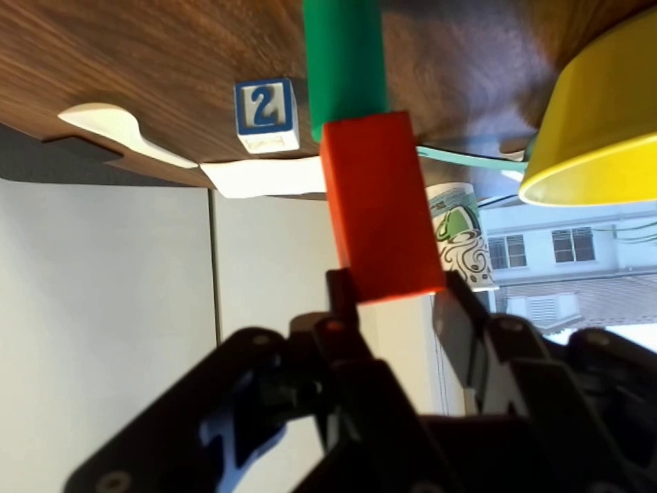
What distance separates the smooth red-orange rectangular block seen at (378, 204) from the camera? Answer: about 16 centimetres
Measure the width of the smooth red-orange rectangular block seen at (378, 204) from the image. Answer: about 3 centimetres
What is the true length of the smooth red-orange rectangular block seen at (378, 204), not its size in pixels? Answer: about 6 centimetres
